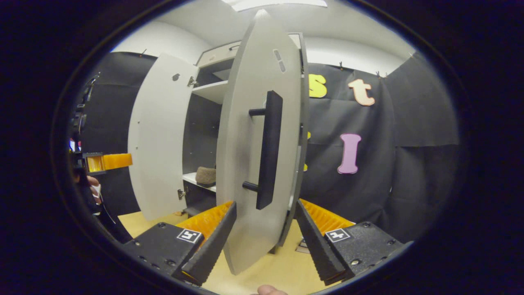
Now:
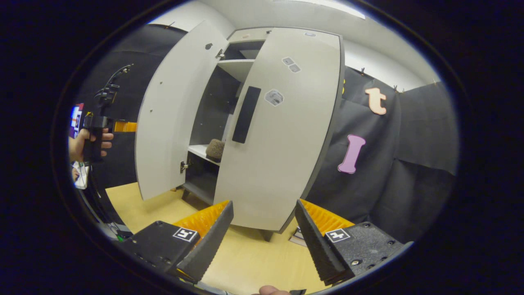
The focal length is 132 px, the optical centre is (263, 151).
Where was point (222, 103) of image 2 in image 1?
[208, 129]
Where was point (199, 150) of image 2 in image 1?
[192, 178]
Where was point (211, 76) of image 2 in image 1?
[188, 105]
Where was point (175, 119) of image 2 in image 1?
[163, 152]
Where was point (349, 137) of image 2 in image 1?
[342, 136]
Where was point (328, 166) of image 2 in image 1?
[328, 171]
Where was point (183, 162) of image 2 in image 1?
[180, 190]
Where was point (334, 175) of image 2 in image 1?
[337, 178]
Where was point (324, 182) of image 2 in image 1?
[327, 187]
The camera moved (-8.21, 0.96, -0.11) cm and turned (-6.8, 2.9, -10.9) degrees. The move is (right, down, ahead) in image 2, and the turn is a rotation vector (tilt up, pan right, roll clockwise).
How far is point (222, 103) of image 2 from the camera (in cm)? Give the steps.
In image 1: (208, 129)
Lens distortion: too large to triangulate
Depth: about 61.1 cm
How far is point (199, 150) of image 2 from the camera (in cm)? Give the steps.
In image 1: (192, 178)
Lens distortion: too large to triangulate
Depth: about 49.6 cm
